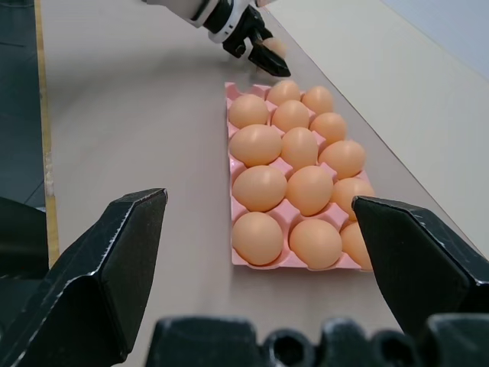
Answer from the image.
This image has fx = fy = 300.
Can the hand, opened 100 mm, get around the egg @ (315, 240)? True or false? true
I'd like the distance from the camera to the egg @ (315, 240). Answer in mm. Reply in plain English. The depth is 234 mm.
